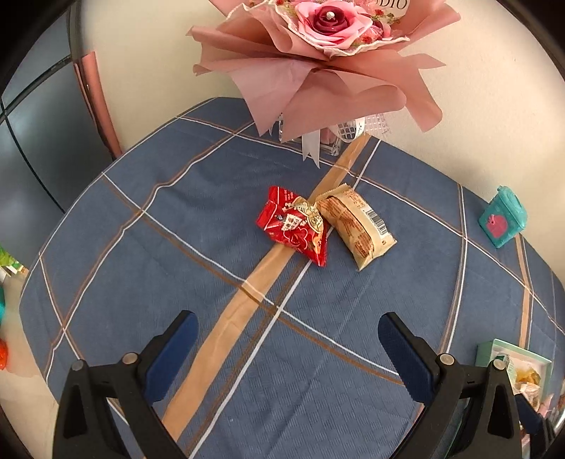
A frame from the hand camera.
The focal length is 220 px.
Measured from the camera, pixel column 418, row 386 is 58 mm away.
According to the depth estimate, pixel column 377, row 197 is 282 mm from the camera.
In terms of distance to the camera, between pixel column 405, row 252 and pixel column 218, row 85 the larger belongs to pixel column 218, row 85.
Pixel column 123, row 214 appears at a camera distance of 255 mm.
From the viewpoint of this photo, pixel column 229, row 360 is 175 mm away.
